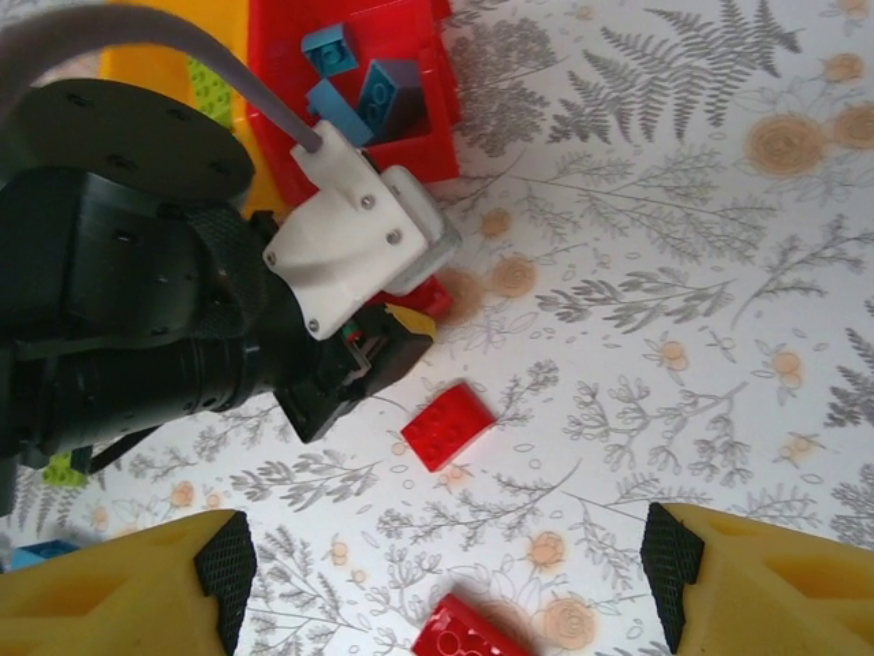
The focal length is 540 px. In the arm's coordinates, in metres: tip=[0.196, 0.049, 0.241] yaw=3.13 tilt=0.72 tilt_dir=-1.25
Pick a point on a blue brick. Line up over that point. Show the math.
Blue brick: pixel (392, 96)
Going straight down, the gripper lands at: (555, 477)
Gap right in the image ≈ -0.087 m
Gap up in the image ≈ 0.246 m
Image right, in the arm's axes = (cos(yaw), sin(yaw)) = (cos(3.13), sin(3.13)) = (-1.000, 0.012)
Image up, in the arm's axes = (-sin(yaw), cos(yaw)) = (-0.012, -1.000)
Move = gap right × image right + gap up × image up = -0.087 × (-1.000, 0.012) + 0.246 × (-0.012, -1.000) = (0.084, -0.247) m
Target = tip + move = (0.196, 0.049) + (0.084, -0.247) = (0.280, -0.198) m
Distance to move = √(0.084² + (-0.247)²) = 0.261 m
Lined up before moving (within 0.02 m)? 0.261 ≥ 0.02, so no
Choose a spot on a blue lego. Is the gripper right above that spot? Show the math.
Blue lego: pixel (329, 47)
Going straight down, the gripper lands at: (555, 477)
Gap right in the image ≈ -0.138 m
Gap up in the image ≈ 0.302 m
Image right, in the arm's axes = (cos(yaw), sin(yaw)) = (cos(3.13), sin(3.13)) = (-1.000, 0.012)
Image up, in the arm's axes = (-sin(yaw), cos(yaw)) = (-0.012, -1.000)
Move = gap right × image right + gap up × image up = -0.138 × (-1.000, 0.012) + 0.302 × (-0.012, -1.000) = (0.134, -0.304) m
Target = tip + move = (0.196, 0.049) + (0.134, -0.304) = (0.330, -0.255) m
Distance to move = √(0.134² + (-0.304)²) = 0.332 m
Lined up (within 0.02 m)? 0.332 ≥ 0.02, so no
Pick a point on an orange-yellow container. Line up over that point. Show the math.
Orange-yellow container: pixel (150, 67)
Going straight down, the gripper lands at: (555, 477)
Gap right in the image ≈ -0.280 m
Gap up in the image ≈ 0.307 m
Image right, in the arm's axes = (cos(yaw), sin(yaw)) = (cos(3.13), sin(3.13)) = (-1.000, 0.012)
Image up, in the arm's axes = (-sin(yaw), cos(yaw)) = (-0.012, -1.000)
Move = gap right × image right + gap up × image up = -0.280 × (-1.000, 0.012) + 0.307 × (-0.012, -1.000) = (0.276, -0.310) m
Target = tip + move = (0.196, 0.049) + (0.276, -0.310) = (0.472, -0.261) m
Distance to move = √(0.276² + (-0.310)²) = 0.415 m
Lined up before moving (within 0.02 m)? 0.415 ≥ 0.02, so no
